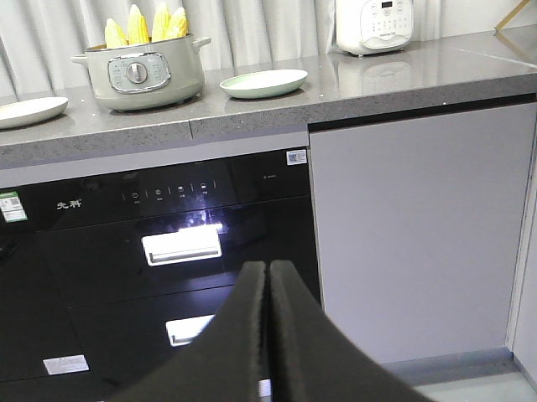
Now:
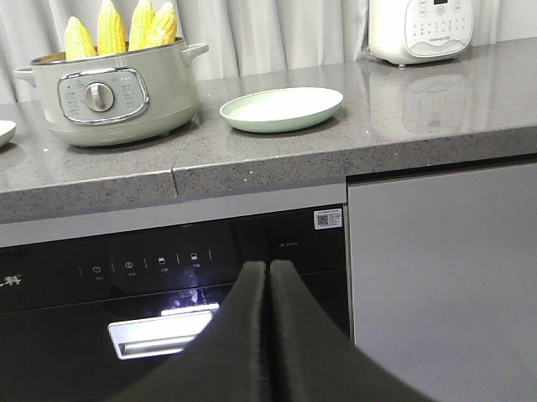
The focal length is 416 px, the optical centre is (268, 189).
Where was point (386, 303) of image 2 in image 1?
[340, 221]
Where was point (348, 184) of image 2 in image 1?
[310, 132]
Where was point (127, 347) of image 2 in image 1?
[154, 257]
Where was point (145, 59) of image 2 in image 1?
[167, 47]
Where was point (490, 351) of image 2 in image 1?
[419, 259]
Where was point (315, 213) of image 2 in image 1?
[287, 153]
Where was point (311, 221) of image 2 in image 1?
[285, 159]
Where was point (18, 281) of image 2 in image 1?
[79, 204]
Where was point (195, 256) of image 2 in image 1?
[204, 185]
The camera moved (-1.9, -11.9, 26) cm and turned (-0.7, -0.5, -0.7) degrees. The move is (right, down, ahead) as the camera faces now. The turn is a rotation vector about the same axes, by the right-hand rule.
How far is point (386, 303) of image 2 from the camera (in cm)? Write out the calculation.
In image 1: (340, 221)
Lens distortion: small
Corrected for the turn = (340, 221) rotated by (0.7, 0.5, 0.7) degrees = (343, 217)
Parallax in y = 217 − 303 = -86 px
Pixels from centre = 217 − 189 = 28 px
Depth = (focal length × move down − pixels from centre × move ahead) / parallax = (416 × (-11.9) − 28 × 26) / (-86) = (-4950.4 − 728) / (-86) = -5678.4 / (-86) = 66.0 cm
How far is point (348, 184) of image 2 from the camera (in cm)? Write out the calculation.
In image 1: (310, 132)
Lens distortion: small
Corrected for the turn = (310, 132) rotated by (0.7, 0.5, 0.7) degrees = (314, 127)
Parallax in y = 127 − 184 = -57 px
Pixels from centre = 127 − 189 = -62 px
Depth = (focal length × move down − pixels from centre × move ahead) / parallax = (416 × (-11.9) − (-62) × 26) / (-57) = (-4950.4 − (-1612)) / (-57) = -3338.4 / (-57) = 58.6 cm
